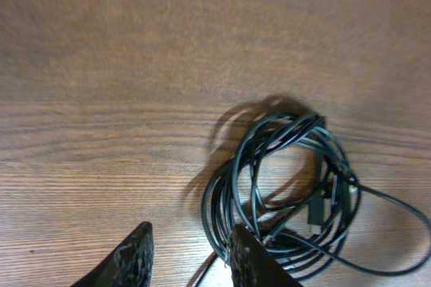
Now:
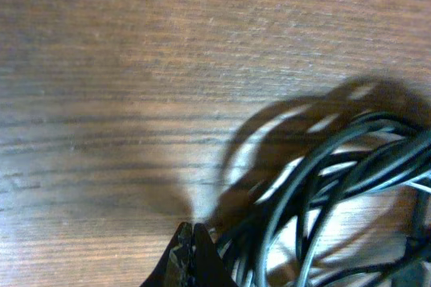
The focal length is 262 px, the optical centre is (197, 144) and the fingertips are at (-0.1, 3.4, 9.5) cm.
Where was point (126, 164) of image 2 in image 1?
[167, 133]
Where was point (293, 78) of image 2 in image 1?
[243, 95]
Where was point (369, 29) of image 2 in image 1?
[274, 74]
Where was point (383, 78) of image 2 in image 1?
[285, 96]
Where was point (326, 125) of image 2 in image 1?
[261, 118]
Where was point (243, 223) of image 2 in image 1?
[224, 167]
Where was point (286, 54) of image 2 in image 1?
[239, 84]
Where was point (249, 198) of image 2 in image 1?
[227, 155]
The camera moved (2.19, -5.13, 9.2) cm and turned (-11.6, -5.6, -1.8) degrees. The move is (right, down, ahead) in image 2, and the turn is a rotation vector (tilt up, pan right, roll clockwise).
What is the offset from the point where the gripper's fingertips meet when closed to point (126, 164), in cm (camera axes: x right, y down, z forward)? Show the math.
In image 1: (167, 133)
Lens distortion: small
With the camera's turn undone = (167, 133) rotated by (11.6, 5.6, 1.8) degrees = (194, 78)
Parallax in y = 78 - 164 = -86 px
Pixels from centre = 78 - 144 = -66 px
Depth = (focal length * move down - pixels from centre * move ahead) / parallax = (262 * (-5.13) - (-66) * 9.2) / (-86) = (-1344.06 - (-607.2)) / (-86) = -736.86 / (-86) = 8.6 cm
Right of the camera = (x - centre x) * depth / focal length = (126 - 197) * 8.6 / 262 = -2.3 cm
Down from the camera = (y - centre y) * depth / focal length = (164 - 144) * 8.6 / 262 = 0.7 cm
From the fingertips = (right, down, depth) - fingertips = (-2.3, 0.7, 8.6) - (-0.1, 3.4, 9.5) = (-2.2, -2.7, -0.9) cm
Would closing now pinch that exact spot? no
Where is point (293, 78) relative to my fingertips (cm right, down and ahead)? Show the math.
In image 1: (243, 95)
Lens distortion: small
With the camera's turn undone = (243, 95) rotated by (11.6, 5.6, 1.8) degrees = (276, 37)
Parallax in y = 37 - 78 = -41 px
Pixels from centre = 37 - 144 = -107 px
Depth = (focal length * move down - pixels from centre * move ahead) / parallax = (262 * (-5.13) - (-107) * 9.2) / (-41) = (-1344.06 - (-984.4)) / (-41) = -359.66 / (-41) = 8.8 cm
Right of the camera = (x - centre x) * depth / focal length = (293 - 197) * 8.8 / 262 = 3.2 cm
Down from the camera = (y - centre y) * depth / focal length = (78 - 144) * 8.8 / 262 = -2.2 cm
From the fingertips = (right, down, depth) - fingertips = (3.2, -2.2, 8.8) - (-0.1, 3.4, 9.5) = (3.3, -5.6, -0.7) cm
Would closing now pinch that exact spot? no
